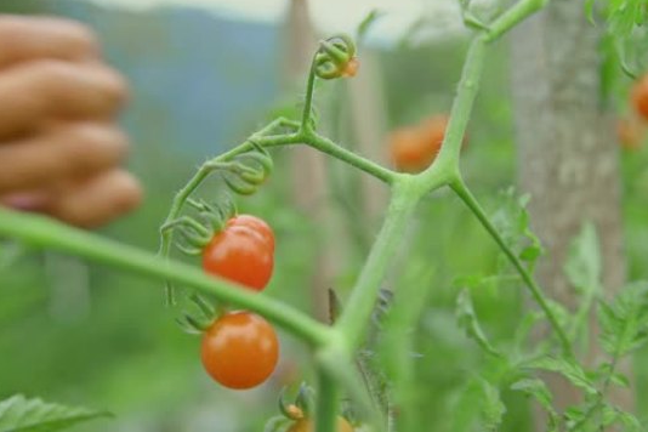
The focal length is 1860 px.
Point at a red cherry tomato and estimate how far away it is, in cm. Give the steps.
Pixel: (239, 350)
Edge pixels: (206, 370), (274, 330)
Apparent span = sqrt((274 - 206)^2 + (370 - 330)^2) = 79 px
Real span: about 2.4 cm
Distance = focal length * real span / apparent span = 1860 * 2.4 / 79 = 56.5 cm
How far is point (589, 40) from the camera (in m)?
0.847
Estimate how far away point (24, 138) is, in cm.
127.0
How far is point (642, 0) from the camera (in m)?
0.601
